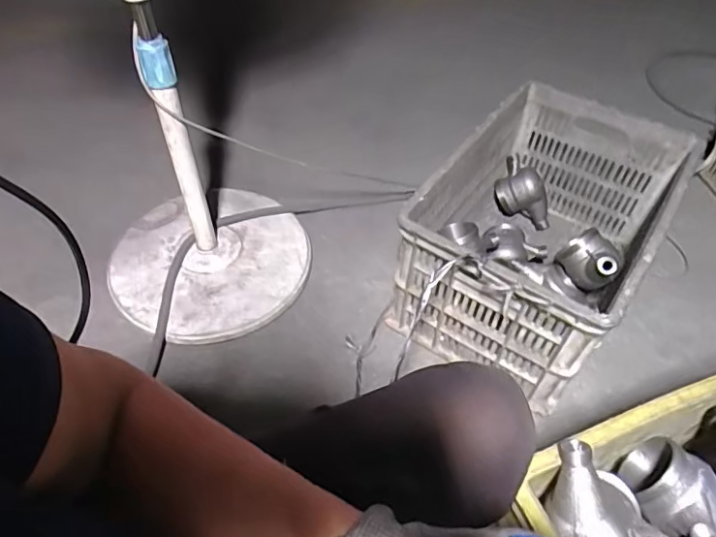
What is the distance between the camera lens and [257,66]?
1417 mm

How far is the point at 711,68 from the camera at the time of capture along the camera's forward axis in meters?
1.487

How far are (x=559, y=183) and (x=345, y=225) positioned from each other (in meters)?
0.436

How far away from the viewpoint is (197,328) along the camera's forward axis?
0.923 m

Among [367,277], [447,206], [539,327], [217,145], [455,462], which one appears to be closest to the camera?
[455,462]

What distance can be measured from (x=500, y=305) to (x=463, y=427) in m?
0.410

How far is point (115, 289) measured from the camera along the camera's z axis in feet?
3.160

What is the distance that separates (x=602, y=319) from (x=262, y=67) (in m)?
1.126

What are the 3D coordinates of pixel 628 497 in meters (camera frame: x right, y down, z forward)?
(0.254, 0.216, 0.524)

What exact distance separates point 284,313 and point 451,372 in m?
0.577

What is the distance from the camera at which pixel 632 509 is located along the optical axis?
1.684 ft

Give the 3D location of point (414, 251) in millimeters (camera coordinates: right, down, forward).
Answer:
(82, -25, 805)

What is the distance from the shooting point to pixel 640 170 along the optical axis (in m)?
0.981

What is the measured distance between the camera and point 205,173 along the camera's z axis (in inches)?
54.92

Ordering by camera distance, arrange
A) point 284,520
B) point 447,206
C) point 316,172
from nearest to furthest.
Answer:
point 284,520, point 447,206, point 316,172

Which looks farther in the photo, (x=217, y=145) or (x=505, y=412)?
(x=217, y=145)

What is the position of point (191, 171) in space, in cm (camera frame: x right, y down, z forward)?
(-28.2, -16.5, 89.8)

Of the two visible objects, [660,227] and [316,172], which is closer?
[660,227]

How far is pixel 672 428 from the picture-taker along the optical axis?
0.645 meters

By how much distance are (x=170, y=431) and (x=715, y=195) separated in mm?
1290

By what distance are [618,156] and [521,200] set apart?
181 millimetres

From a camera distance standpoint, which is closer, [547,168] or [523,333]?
[523,333]

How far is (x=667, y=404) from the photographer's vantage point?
55.5 cm
